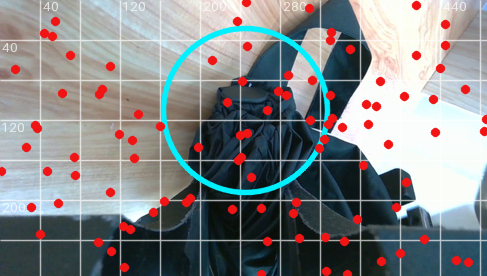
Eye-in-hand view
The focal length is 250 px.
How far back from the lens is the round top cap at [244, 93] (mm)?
119 mm.
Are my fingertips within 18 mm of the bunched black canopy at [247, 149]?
No.
